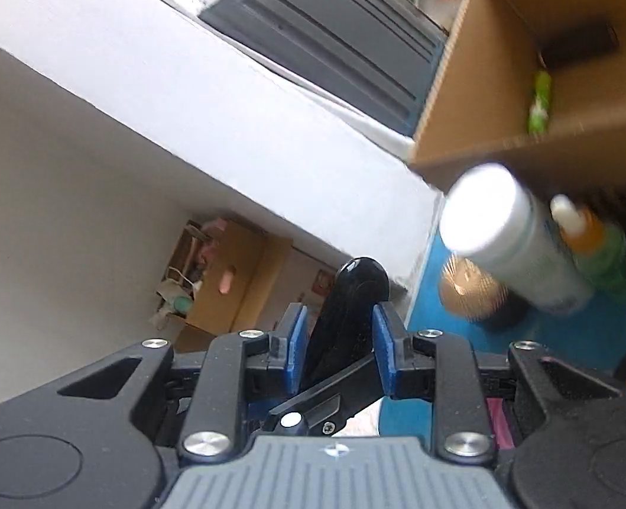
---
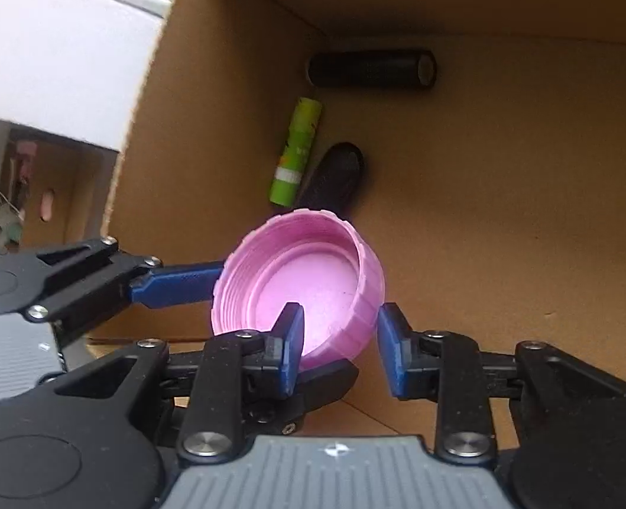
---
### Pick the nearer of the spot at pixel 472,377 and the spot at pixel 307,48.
It looks like the spot at pixel 472,377 is nearer.

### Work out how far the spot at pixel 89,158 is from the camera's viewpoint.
It's about 1.00 metres away.

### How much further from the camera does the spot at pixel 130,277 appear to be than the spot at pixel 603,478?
By about 0.13 metres.

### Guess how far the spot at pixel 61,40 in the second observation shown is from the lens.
It's roughly 0.74 metres from the lens.

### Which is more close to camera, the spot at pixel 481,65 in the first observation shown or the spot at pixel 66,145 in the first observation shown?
The spot at pixel 481,65 in the first observation shown sits closer.

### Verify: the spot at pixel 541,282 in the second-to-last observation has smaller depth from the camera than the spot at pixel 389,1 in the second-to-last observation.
yep

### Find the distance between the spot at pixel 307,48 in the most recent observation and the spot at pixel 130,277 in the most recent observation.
About 0.16 metres.

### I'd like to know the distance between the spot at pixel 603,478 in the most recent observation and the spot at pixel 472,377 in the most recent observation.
Straight line: 0.03 metres.

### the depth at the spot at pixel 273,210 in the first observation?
Somewhere near 1.06 metres.

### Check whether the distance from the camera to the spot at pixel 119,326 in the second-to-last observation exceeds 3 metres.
nope

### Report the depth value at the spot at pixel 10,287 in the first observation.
Its depth is about 1.25 metres.

